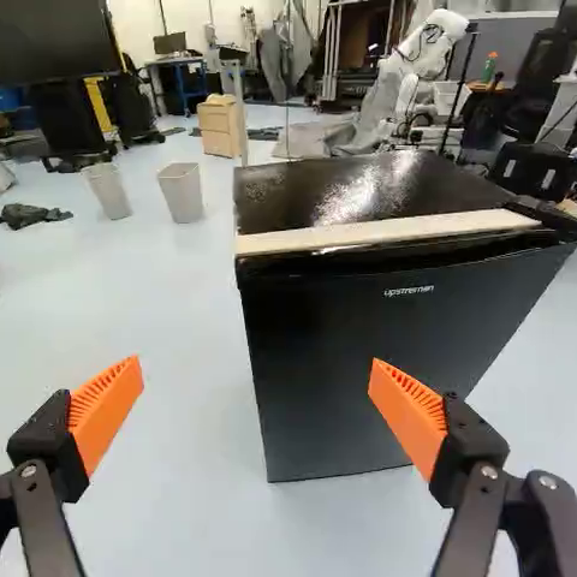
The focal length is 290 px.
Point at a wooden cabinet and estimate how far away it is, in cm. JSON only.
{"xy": [219, 126], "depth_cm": 320.3}
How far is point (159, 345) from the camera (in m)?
1.322
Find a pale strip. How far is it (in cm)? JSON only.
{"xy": [393, 232], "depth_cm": 39.9}
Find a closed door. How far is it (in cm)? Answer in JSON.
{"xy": [356, 362], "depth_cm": 50.5}
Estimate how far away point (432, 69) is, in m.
1.935
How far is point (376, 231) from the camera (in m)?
0.405
